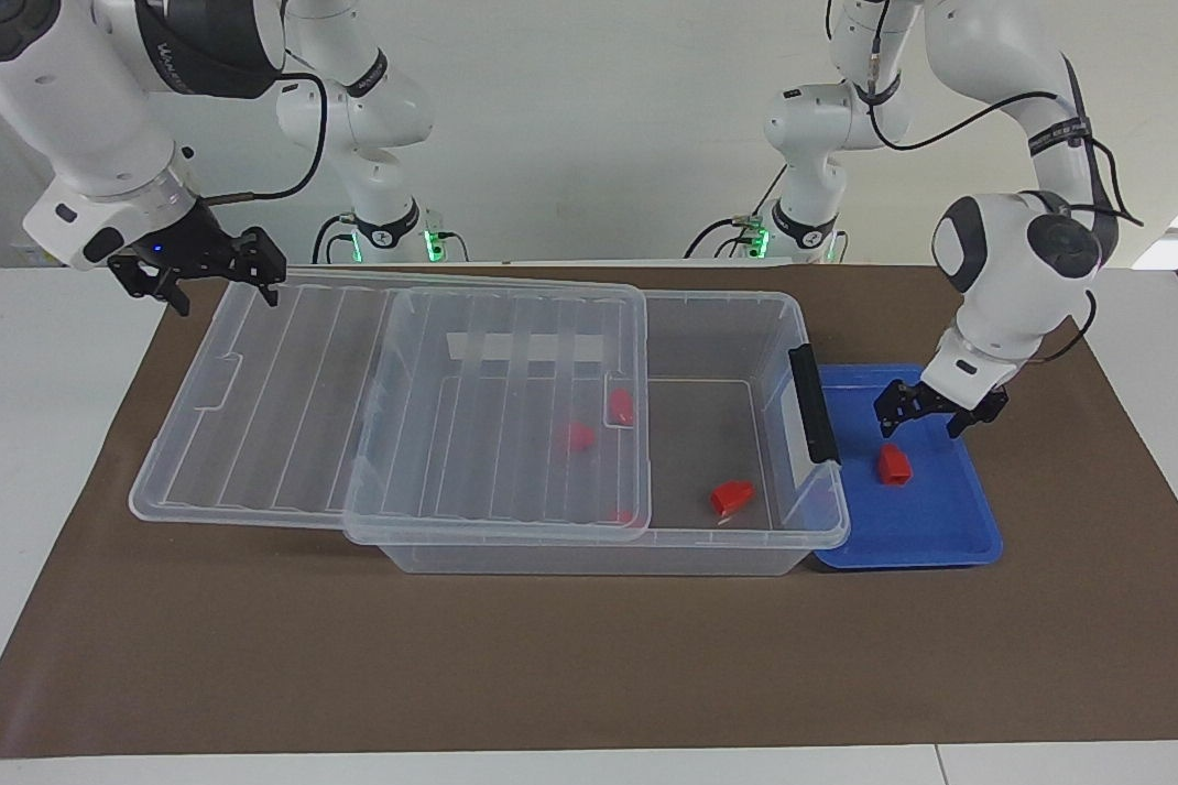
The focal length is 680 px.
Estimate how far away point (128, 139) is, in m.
0.503
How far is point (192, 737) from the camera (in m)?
0.785
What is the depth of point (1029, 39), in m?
0.711
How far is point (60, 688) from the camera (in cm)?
80.8
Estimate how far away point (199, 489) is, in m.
0.773
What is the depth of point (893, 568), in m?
0.907
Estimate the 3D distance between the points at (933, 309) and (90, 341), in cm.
144.1
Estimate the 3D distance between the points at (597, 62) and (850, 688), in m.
1.393
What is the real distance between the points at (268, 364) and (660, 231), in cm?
135.9
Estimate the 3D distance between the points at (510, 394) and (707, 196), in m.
1.258
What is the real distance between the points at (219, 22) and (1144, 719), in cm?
119.9
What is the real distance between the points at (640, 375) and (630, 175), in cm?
112.2
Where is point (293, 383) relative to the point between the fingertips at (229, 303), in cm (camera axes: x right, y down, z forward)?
1.9, 8.6, 11.3
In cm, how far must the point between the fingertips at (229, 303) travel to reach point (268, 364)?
15.2
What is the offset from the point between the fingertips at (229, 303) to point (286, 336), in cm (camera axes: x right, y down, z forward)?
-1.1, 2.2, 16.0
